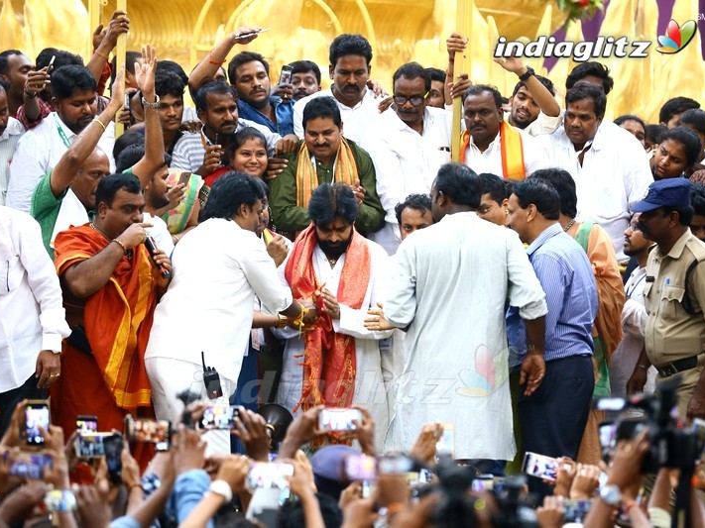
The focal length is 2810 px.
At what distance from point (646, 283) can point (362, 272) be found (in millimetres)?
1545

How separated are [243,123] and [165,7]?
905 cm

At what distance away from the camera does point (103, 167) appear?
48.2ft

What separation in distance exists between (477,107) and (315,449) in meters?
3.14

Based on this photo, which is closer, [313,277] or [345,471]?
[345,471]

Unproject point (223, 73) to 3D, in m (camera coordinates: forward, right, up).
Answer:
(19.20, -0.88, 1.30)

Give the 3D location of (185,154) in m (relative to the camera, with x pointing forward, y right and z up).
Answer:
(16.64, -0.99, 0.65)

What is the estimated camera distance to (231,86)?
17074mm

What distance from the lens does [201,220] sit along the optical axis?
50.7 ft

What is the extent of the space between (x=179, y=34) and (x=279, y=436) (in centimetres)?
1255

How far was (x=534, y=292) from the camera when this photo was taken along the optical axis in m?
13.7

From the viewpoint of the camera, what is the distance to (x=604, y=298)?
49.5ft

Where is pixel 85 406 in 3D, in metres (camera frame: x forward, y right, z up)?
(13.72, -1.30, -0.70)

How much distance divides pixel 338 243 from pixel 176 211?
1079mm

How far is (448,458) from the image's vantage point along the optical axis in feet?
27.4

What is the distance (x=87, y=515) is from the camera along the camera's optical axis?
825 cm

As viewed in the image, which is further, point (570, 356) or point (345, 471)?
point (570, 356)

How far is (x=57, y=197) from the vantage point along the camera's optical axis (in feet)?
47.2

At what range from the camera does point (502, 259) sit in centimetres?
1380

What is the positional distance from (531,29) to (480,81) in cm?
425

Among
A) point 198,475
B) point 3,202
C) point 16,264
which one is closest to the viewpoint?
point 198,475

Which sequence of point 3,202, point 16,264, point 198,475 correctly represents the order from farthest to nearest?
point 3,202
point 16,264
point 198,475

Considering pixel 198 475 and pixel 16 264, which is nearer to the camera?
pixel 198 475
